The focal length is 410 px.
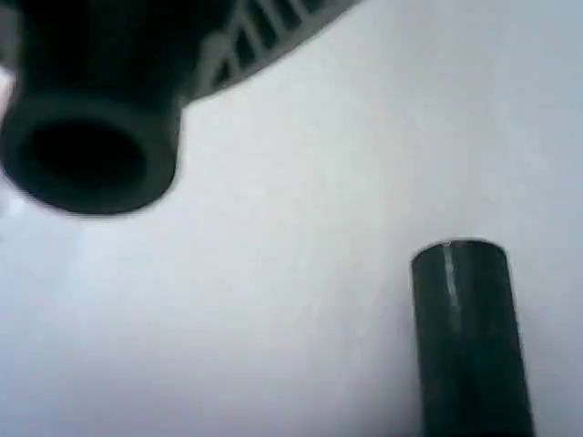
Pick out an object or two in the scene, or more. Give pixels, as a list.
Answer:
- black sleeve (89, 152)

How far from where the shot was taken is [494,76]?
160 millimetres

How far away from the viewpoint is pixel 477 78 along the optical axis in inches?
6.33

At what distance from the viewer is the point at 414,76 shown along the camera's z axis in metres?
0.16

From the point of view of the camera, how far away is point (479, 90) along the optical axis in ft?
0.53

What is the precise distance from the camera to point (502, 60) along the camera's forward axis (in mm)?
158
